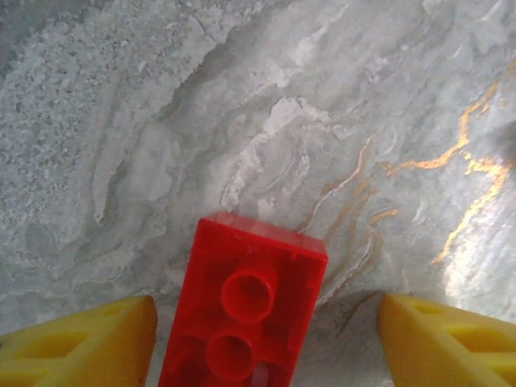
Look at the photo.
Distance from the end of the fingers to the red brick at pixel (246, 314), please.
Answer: 1.9 cm
